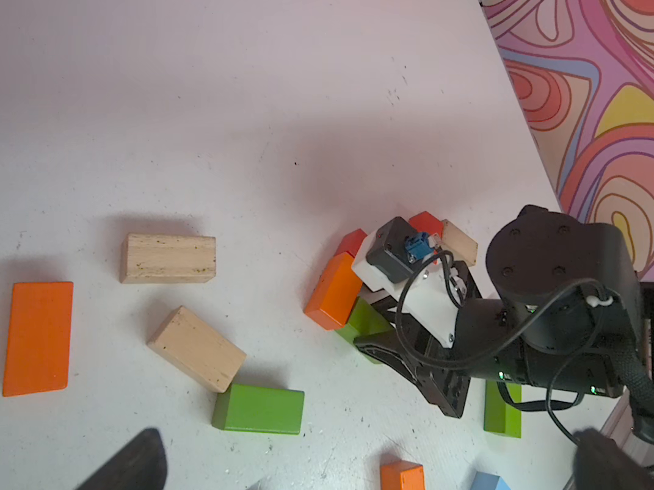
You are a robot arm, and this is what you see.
Q: From where the camera stands, is the spot at pixel (424,204) or the spot at pixel (141,328) closer? Return JSON.
A: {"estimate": "spot at pixel (141,328)"}
Q: Check whether the distance from the camera to the spot at pixel (95,172) is below 20 cm. Return JSON.
A: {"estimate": false}
Q: Estimate the real-world distance between the spot at pixel (273,456) and the spot at pixel (141,328). [cm] Roughly is fine. Return JSON.
A: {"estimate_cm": 14}
Q: Using depth, how far is the spot at pixel (95,172) from the spot at pixel (439,152) (cm)? Roughly is fine. Return JSON.
A: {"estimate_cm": 39}
Q: how much farther is the spot at pixel (439,152) compared to the spot at pixel (566,287)
[cm] Roughly is fine. Return JSON.
A: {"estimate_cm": 34}
